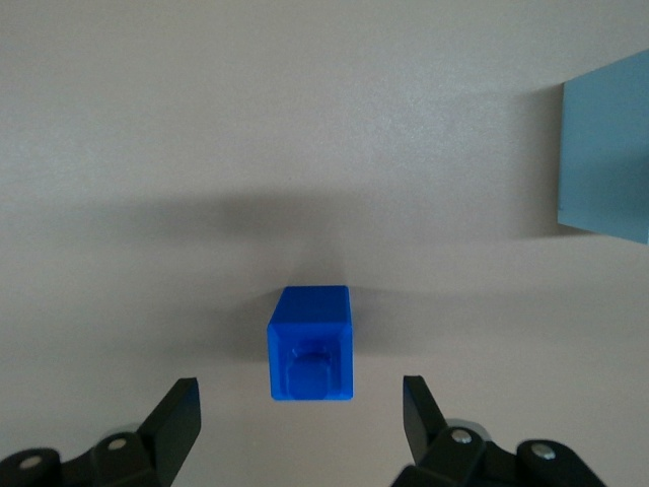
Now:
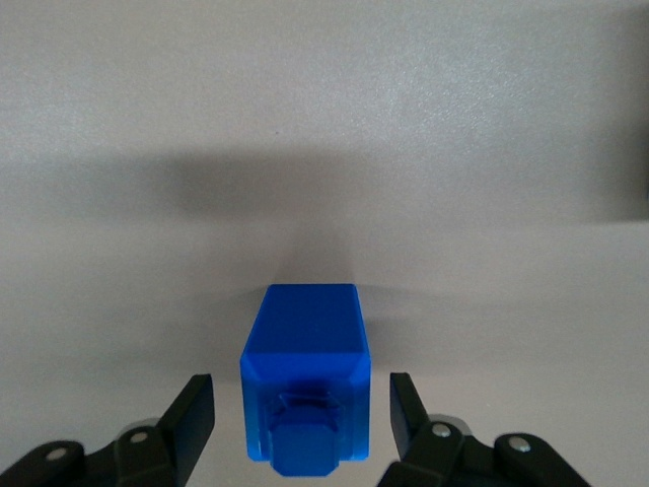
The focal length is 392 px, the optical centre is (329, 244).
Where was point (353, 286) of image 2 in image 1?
[345, 287]
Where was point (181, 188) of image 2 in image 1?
[222, 217]
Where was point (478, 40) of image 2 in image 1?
[427, 114]
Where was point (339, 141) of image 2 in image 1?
[333, 183]
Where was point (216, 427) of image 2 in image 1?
[244, 398]
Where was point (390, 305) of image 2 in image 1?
[374, 301]
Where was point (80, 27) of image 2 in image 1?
[159, 112]
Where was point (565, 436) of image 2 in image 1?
[514, 405]
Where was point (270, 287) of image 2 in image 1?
[285, 288]
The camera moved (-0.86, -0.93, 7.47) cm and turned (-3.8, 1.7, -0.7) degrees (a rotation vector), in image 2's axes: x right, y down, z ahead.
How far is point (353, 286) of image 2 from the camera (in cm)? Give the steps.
Same point in image 1: (345, 287)
Lens distortion: small
With the camera's turn undone = (345, 287) rotated by (3.8, -1.7, 0.7) degrees = (333, 261)
Shift in y = 261 - 286 = -25 px
Pixels from centre = 261 - 244 = 17 px
Depth = (focal length * move down - pixels from centre * move ahead) / shift = (392 * (-0.93) - 17 * 7.47) / (-25) = (-364.56 - 126.99) / (-25) = -491.55 / (-25) = 19.7 cm
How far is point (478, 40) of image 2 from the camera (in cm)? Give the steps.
Same point in image 1: (427, 114)
Lens distortion: small
With the camera's turn undone = (427, 114) rotated by (3.8, -1.7, 0.7) degrees = (419, 87)
Shift in x = 419 - 478 = -59 px
Pixels from centre = 419 - 329 = 90 px
Depth = (focal length * move right - pixels from centre * move ahead) / shift = (392 * (-0.86) - 90 * 7.47) / (-59) = (-337.12 - 672.3) / (-59) = -1009.42 / (-59) = 17.1 cm
